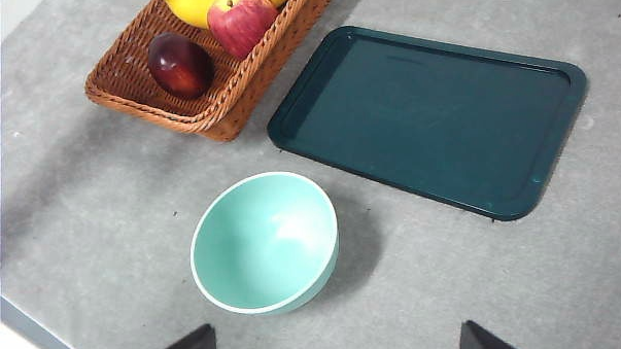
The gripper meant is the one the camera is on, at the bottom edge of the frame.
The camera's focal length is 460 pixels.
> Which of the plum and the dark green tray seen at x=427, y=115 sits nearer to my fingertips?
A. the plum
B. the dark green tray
B
